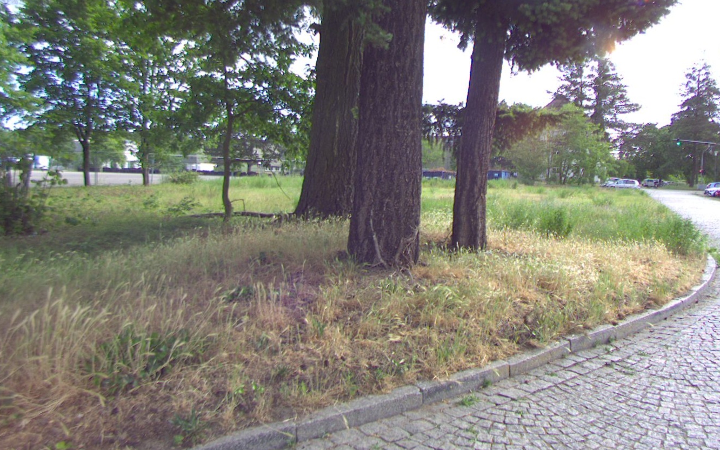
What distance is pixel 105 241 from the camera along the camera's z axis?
7.65 m

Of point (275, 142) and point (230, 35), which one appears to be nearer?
point (230, 35)

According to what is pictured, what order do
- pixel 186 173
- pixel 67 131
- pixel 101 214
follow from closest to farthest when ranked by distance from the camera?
pixel 101 214, pixel 67 131, pixel 186 173

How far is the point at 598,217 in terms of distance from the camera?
1429 centimetres

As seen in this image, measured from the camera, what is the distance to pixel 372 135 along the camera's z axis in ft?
17.9

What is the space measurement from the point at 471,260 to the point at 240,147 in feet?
19.7

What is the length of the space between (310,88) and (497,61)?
3.82 m

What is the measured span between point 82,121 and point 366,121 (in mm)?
20599

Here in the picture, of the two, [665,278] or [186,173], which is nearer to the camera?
[665,278]

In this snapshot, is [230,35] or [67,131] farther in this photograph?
[67,131]

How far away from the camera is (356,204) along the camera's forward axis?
5694mm

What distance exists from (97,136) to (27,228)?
1712 cm

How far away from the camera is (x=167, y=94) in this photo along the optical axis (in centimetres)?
1016

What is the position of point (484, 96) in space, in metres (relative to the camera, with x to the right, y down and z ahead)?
(1.65, -1.64, 6.97)

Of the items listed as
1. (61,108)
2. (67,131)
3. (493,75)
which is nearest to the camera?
(493,75)

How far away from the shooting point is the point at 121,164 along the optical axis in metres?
29.4

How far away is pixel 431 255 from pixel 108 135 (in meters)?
23.1

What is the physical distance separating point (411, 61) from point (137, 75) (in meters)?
23.0

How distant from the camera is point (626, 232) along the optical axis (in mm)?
11291

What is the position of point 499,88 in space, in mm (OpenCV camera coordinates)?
(1874, -1762, 7068)

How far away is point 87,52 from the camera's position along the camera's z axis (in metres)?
21.6

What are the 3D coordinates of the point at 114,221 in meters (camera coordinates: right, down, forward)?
(-4.40, -0.08, 9.72)

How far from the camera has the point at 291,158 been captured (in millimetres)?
11984
